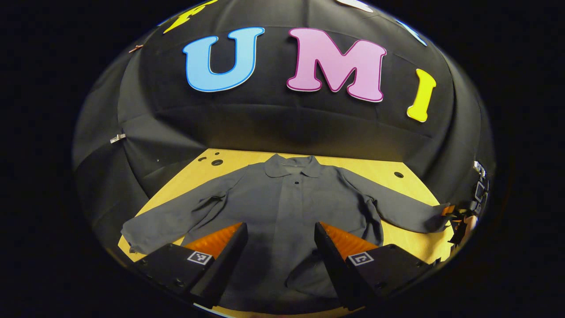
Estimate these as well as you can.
Q1. Estimate the distance between the camera and the surface at column 179, row 221. Measure in inches. Roughly is fine.
A1. The camera sees the surface at column 179, row 221 at a depth of 11 inches.

Q2. How far into the scene is the surface at column 173, row 149, counting from the camera? Measure in inches. Roughly is fine.
A2. The camera depth at the surface at column 173, row 149 is 25 inches.

Q3. For this image, determine the depth of the surface at column 249, row 240. Measure in inches. Roughly is fine.
A3. In camera coordinates, the surface at column 249, row 240 has a depth of 11 inches.

Q4. What's the as-the-crow-flies distance from the surface at column 243, row 71 to the surface at column 179, row 221? Measure in inches. Roughly is fine.
A4. The vector from the surface at column 243, row 71 to the surface at column 179, row 221 has a length of 22 inches.

Q5. I need the actual distance from the surface at column 173, row 149 to the surface at column 311, row 164, not the on-screen one. Measure in inches. Roughly is fine.
A5. A straight line from the surface at column 173, row 149 to the surface at column 311, row 164 would be 29 inches long.

Q6. Range to the surface at column 311, row 164? Measure in inches. Roughly is fine.
A6. Looking through the camera, the surface at column 311, row 164 is about 22 inches away.

Q7. farther from camera: the surface at column 243, row 71 or the surface at column 227, row 123?
A7. Comparing the surface at column 243, row 71 with the surface at column 227, row 123, the object at greater depth is the surface at column 227, row 123.

Q8. From the camera, how far is the surface at column 393, row 191? Measure in inches. Roughly is fine.
A8. The camera depth at the surface at column 393, row 191 is 14 inches.

